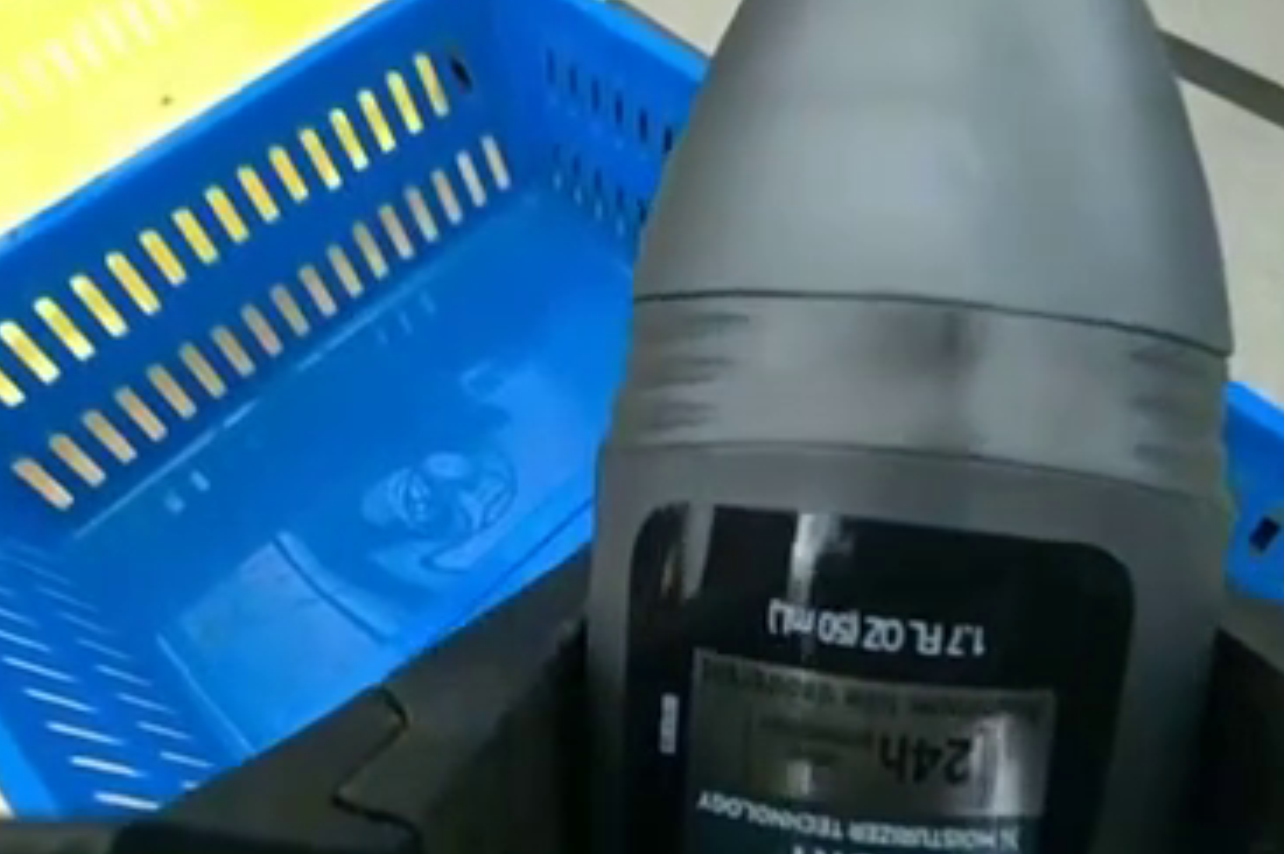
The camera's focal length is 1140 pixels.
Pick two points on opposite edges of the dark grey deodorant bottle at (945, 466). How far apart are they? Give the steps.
Physical span ≈ 4.4 cm
Edge pixels: (602, 460), (1222, 471)
Span in the image = √((1222 − 602)² + (471 − 460)²) = 620 px
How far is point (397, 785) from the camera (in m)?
0.061
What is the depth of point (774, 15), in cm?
9.0
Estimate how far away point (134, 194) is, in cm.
20.1
